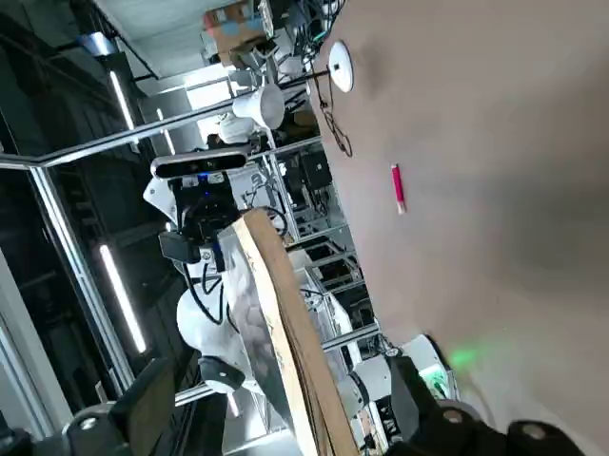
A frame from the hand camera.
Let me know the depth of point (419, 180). Its depth is about 32.3 inches.
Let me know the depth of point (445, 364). Its depth is about 39.5 inches.
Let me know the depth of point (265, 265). Its depth is about 8.9 inches.
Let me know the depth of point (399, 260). Its depth is about 44.8 inches.
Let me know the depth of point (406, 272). Its depth is about 43.2 inches.
